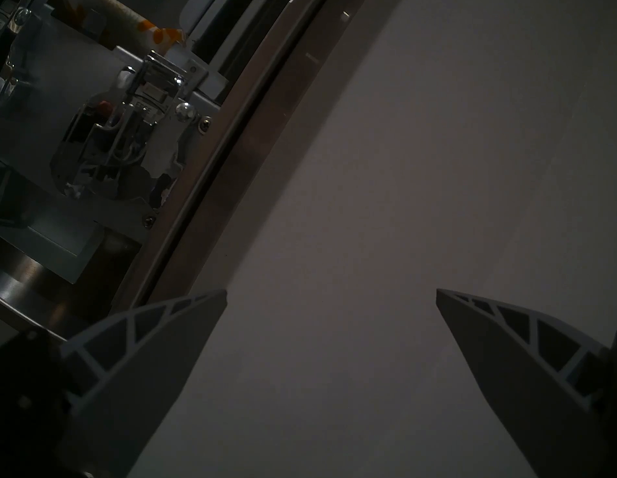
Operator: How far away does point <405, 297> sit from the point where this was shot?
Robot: I'd say 29.3 cm.
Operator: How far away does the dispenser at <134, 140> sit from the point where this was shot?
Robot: I'd say 17.4 cm.
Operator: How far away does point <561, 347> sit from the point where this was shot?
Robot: I'd say 6.6 cm.
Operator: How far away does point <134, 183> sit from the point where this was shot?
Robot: I'd say 18.4 cm.
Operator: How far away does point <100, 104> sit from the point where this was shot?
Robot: I'd say 16.7 cm.
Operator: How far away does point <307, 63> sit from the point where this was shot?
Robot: I'd say 22.5 cm.
